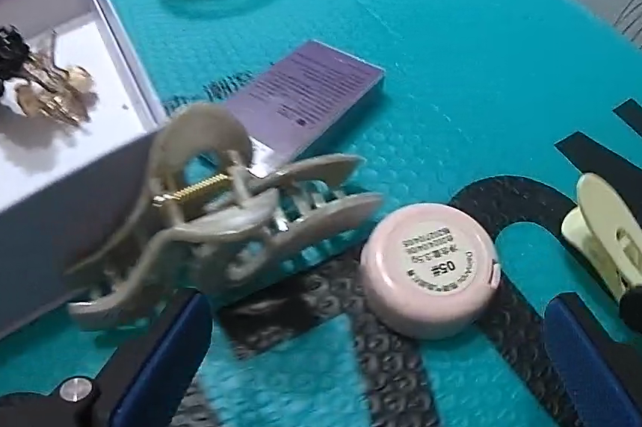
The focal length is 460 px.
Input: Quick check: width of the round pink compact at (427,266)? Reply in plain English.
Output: 5.0 cm, roughly.
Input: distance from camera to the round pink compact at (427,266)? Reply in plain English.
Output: Looks like 15.5 cm.
